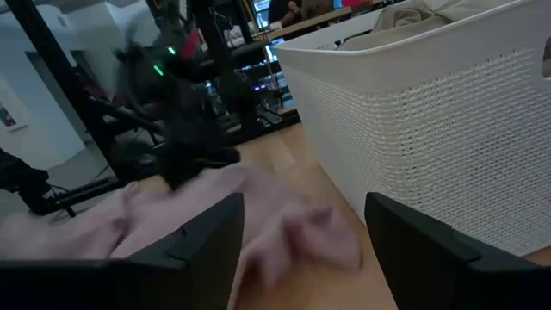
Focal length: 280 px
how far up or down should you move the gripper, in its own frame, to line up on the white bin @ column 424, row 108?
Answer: Go 2.4 cm up.
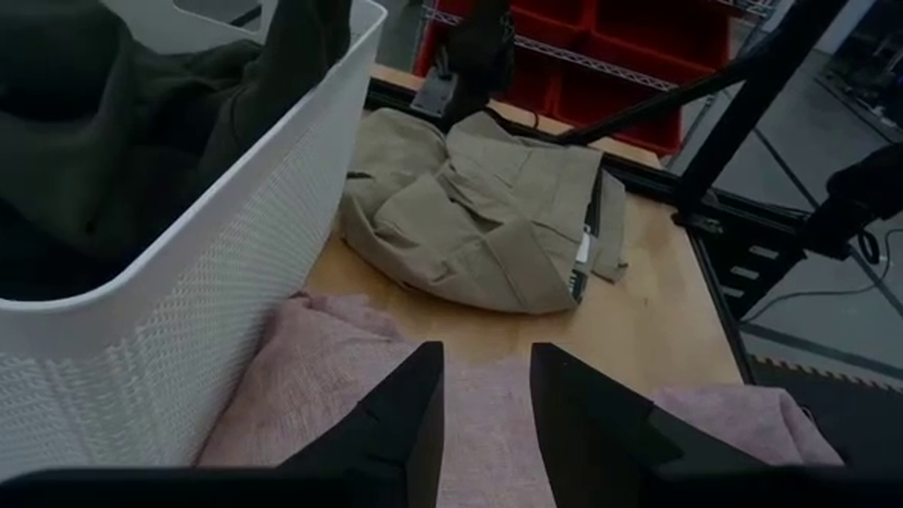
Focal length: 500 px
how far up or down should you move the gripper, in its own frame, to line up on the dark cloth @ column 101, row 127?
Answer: Go 4.3 cm up.
